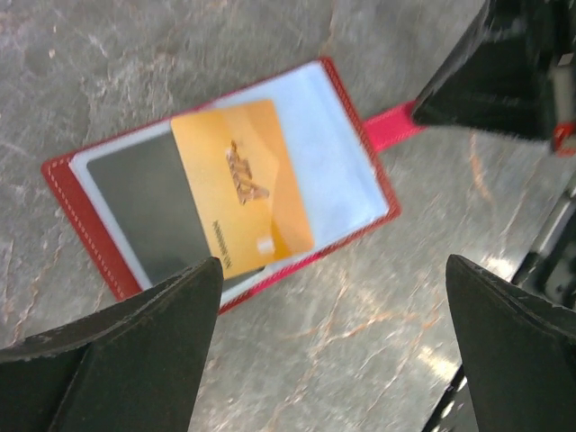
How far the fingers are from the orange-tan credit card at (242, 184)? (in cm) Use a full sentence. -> The orange-tan credit card at (242, 184) sits 8.1 cm from the gripper's fingertips.
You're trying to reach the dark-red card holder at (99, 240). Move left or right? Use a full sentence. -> Compared with the jaws, the dark-red card holder at (99, 240) is off to the left.
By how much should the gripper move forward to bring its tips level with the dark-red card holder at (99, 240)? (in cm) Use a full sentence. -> The approach-axis offset between the TCP and the dark-red card holder at (99, 240) is 2.8 cm.
